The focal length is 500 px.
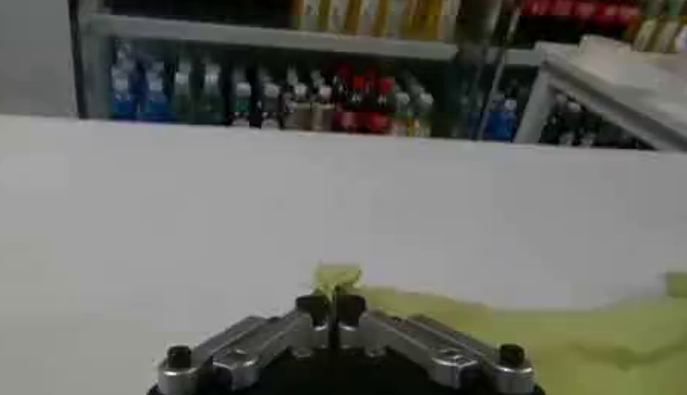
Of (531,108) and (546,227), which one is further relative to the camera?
(531,108)

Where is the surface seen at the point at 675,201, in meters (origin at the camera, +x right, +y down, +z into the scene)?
(0.354, 0.003, 0.569)

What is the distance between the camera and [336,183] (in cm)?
47.5

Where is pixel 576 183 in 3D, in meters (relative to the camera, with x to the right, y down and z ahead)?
(0.251, -0.016, 0.567)

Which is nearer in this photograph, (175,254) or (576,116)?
(175,254)

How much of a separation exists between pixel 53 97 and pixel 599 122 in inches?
68.27

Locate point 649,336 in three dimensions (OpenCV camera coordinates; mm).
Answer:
(195, 89, 341)

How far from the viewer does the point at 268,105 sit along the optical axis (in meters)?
1.253

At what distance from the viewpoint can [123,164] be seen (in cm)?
43.6

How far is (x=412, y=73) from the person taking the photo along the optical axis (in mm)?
1484

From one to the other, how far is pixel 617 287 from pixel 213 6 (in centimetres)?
103.3

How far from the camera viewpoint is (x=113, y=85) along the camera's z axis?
1.163 m

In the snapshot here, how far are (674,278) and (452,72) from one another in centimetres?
101.3

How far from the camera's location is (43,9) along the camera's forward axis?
58.16 inches

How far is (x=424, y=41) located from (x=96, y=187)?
104.3cm

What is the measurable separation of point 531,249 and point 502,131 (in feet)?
3.533

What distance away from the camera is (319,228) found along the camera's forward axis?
409mm

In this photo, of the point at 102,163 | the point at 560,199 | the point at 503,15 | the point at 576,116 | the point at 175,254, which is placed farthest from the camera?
the point at 576,116

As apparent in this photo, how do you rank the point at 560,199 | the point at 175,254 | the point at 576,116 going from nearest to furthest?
the point at 175,254, the point at 560,199, the point at 576,116

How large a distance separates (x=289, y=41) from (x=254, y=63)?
0.746 ft

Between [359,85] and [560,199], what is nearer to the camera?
[560,199]

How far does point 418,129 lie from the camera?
1.400 m

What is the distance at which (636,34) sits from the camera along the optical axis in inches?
57.43
